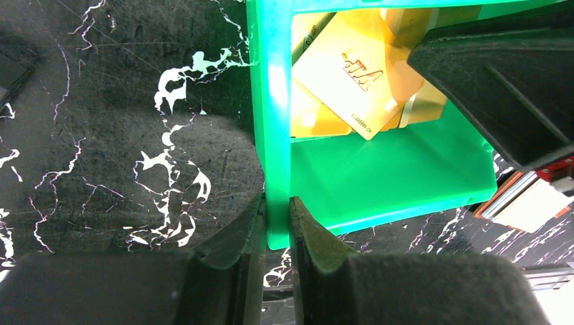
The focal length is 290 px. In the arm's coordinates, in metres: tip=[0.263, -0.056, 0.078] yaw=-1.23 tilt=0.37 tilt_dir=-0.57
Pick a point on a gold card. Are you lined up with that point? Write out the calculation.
Gold card: at (341, 68)
Going straight down, the gripper lands at: (250, 136)
Error right in the picture: about 0.050 m
Error up in the picture: about 0.049 m
Picture right, in the arm's axes = (cos(yaw), sin(yaw)) = (cos(-1.23), sin(-1.23)) = (0.334, -0.942)
Picture up, in the arm's axes = (-sin(yaw), cos(yaw)) = (0.942, 0.334)
Move = error right * picture right + error up * picture up = 0.050 * (0.334, -0.942) + 0.049 * (0.942, 0.334) = (0.063, -0.031) m
Goal = tip + move = (0.263, -0.056) + (0.063, -0.031) = (0.326, -0.087) m
Distance to move = sqrt(0.063^2 + (-0.031)^2) = 0.070 m
Lined up (within 0.02 m)? 0.070 >= 0.02, so no
